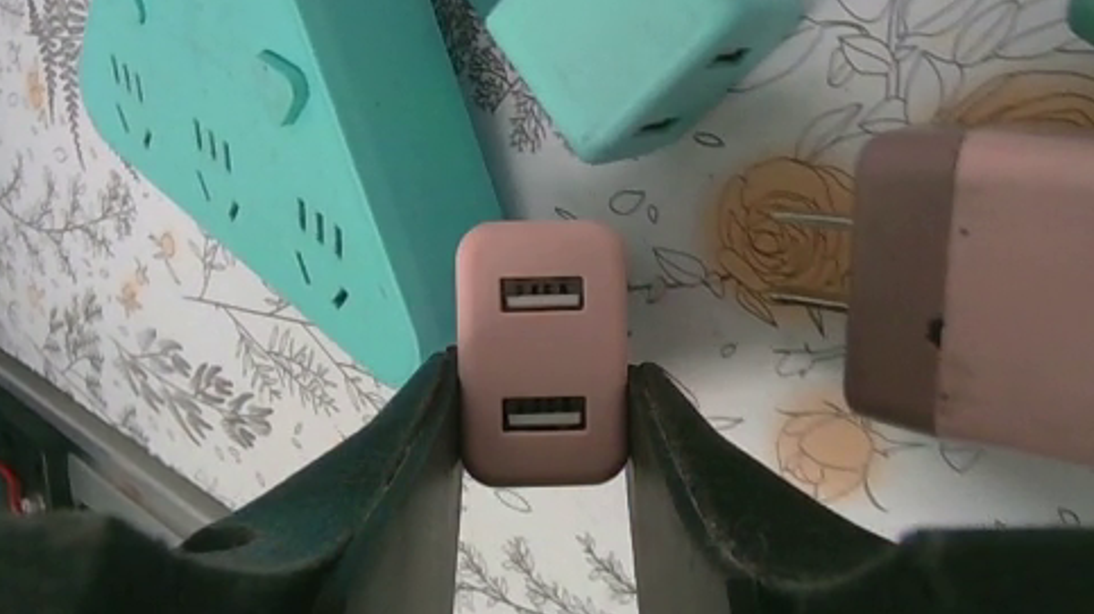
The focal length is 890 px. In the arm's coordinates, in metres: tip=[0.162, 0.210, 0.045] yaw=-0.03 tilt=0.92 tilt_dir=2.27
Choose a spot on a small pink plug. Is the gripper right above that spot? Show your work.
Small pink plug: pixel (542, 350)
Spot straight below the gripper: (669, 333)
Gap right in the picture: about 0.009 m, after correcting for the viewing angle (in raw pixels, the point is left of the landing spot)
Gap up in the picture: about 0.010 m
Picture right, in the arm's axes = (cos(yaw), sin(yaw)) = (cos(-0.03), sin(-0.03)) = (1.000, -0.030)
Picture up, in the arm's axes = (-sin(yaw), cos(yaw)) = (0.030, 1.000)
Move = gap right * picture right + gap up * picture up = 0.009 * (1.000, -0.030) + 0.010 * (0.030, 1.000) = (0.009, 0.010) m
Target = tip + move = (0.162, 0.210) + (0.009, 0.010) = (0.171, 0.220) m
Length of the move = sqrt(0.009^2 + 0.010^2) = 0.013 m
Lined up (within 0.02 m)? 0.013 < 0.02, so yes
